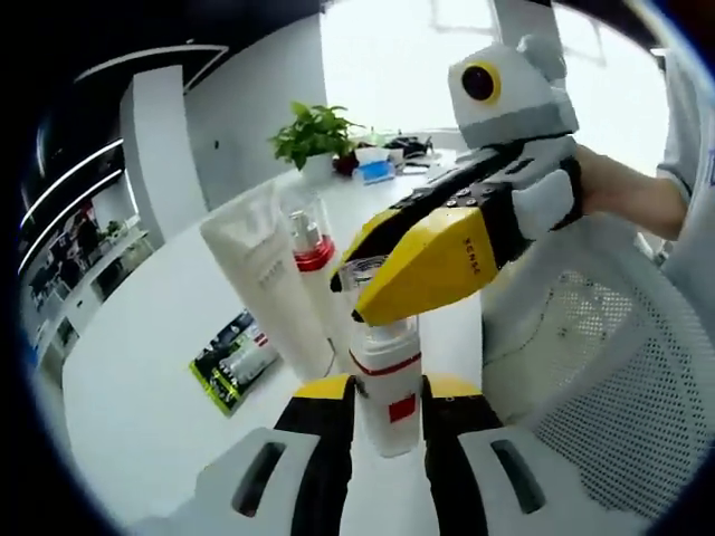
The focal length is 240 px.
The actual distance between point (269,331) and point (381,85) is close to 236.8 cm.
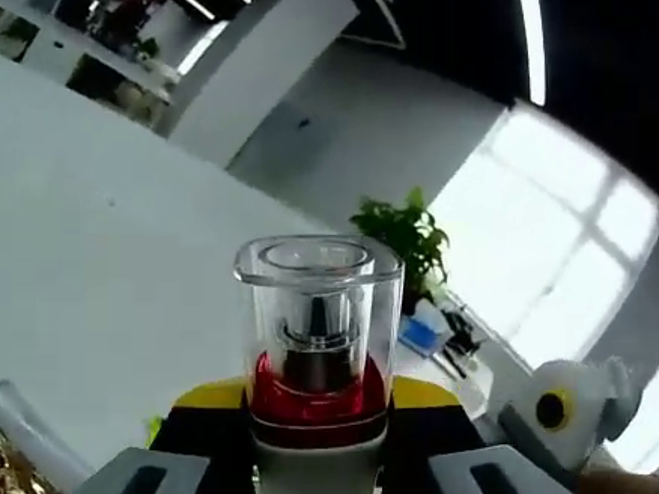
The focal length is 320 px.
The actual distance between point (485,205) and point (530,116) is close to 96.6 cm.
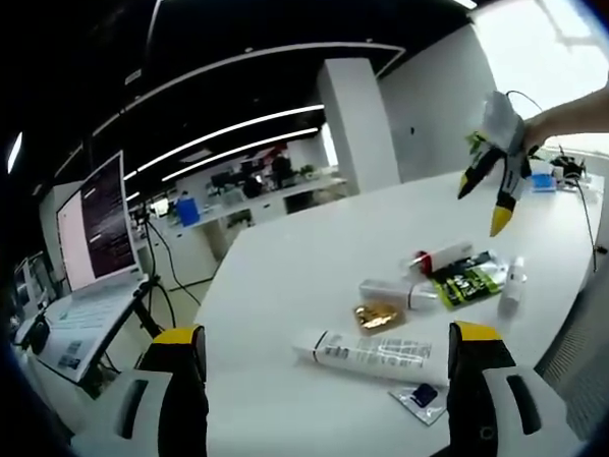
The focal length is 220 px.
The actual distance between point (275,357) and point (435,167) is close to 324.6 cm.
